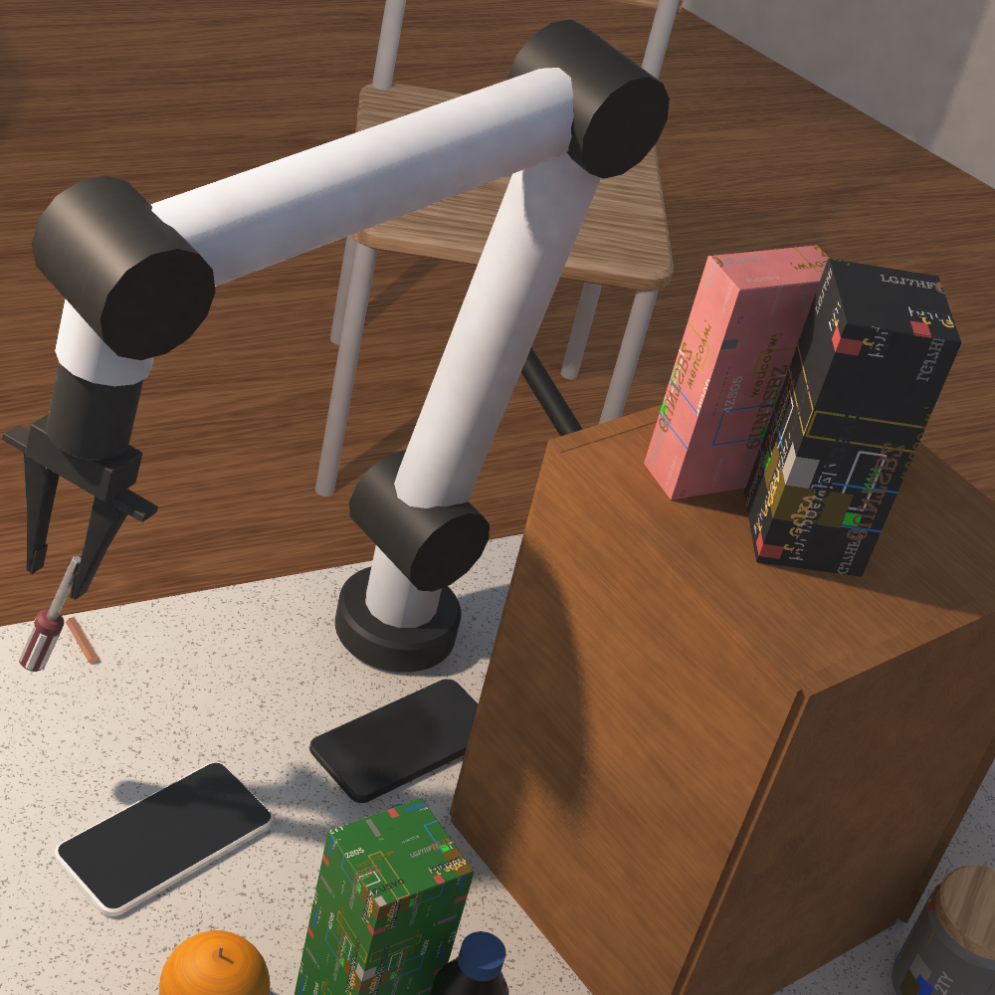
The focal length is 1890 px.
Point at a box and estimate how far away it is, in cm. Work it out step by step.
Pixel: (849, 416)
Opposite edges: (799, 567), (905, 271)
Apparent size = √((905 − 799)² + (567 − 271)²) = 314 px
Actual size ≈ 20.2 cm
Depth = focal length × actual size / apparent size = 1890 × 20.2 / 314 = 121.6 cm
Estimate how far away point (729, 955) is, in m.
1.329
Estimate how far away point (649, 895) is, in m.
1.315
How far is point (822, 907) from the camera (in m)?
1.386
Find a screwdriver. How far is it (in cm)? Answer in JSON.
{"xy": [47, 626], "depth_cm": 135.7}
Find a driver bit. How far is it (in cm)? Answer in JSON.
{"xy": [82, 640], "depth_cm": 157.4}
